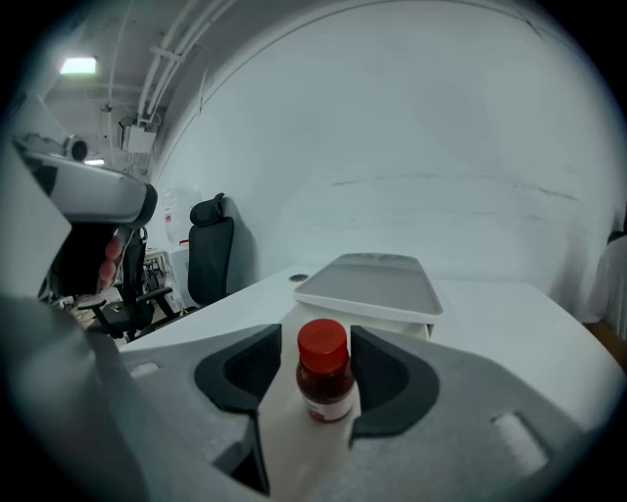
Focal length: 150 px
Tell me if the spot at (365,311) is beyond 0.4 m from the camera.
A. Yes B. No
B. No
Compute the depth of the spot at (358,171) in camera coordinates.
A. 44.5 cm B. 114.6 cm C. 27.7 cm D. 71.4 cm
A. 44.5 cm
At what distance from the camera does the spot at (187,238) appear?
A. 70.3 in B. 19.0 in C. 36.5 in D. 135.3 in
C. 36.5 in
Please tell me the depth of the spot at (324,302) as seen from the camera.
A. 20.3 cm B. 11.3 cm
A. 20.3 cm
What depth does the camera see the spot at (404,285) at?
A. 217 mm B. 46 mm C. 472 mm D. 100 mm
A. 217 mm
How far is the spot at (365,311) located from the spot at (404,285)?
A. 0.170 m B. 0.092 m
B. 0.092 m
